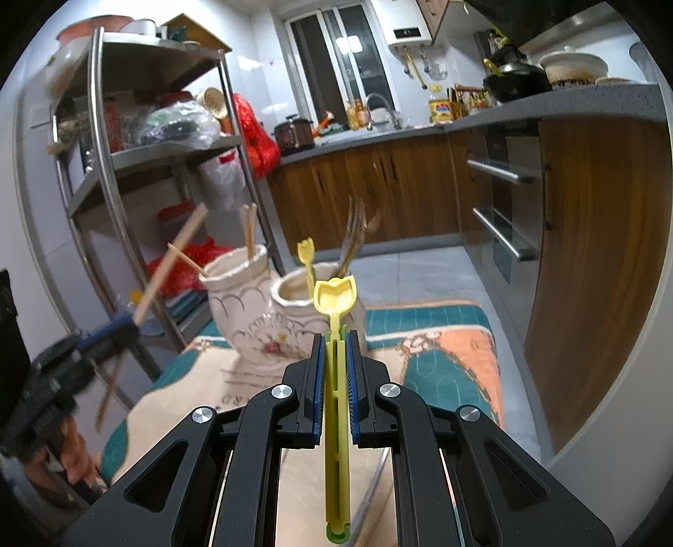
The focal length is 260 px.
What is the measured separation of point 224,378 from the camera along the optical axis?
29.1 centimetres

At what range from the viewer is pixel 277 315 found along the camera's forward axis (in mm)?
249

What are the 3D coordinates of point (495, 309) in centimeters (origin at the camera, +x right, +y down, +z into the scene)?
(67.8, 13.3, 95.4)

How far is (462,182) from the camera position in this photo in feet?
3.98

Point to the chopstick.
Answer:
[168, 269]

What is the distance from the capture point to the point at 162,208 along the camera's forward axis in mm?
825

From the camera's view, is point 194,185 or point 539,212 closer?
point 539,212

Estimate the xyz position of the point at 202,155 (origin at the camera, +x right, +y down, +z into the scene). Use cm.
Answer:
(-49.6, -45.0, 78.5)

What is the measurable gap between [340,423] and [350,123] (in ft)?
7.21

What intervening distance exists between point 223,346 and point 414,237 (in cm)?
148.2

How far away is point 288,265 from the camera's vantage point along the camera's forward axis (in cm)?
183.5

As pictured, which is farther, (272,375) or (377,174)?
(377,174)

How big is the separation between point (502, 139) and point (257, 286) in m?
0.76

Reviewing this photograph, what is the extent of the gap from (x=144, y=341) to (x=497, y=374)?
752 millimetres

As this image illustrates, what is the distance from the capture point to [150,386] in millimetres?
711

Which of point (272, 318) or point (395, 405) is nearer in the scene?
point (395, 405)

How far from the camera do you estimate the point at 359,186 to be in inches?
60.36

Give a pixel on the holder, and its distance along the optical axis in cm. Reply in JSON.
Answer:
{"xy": [269, 311], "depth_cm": 25.2}

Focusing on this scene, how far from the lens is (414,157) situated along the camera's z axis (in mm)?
1374
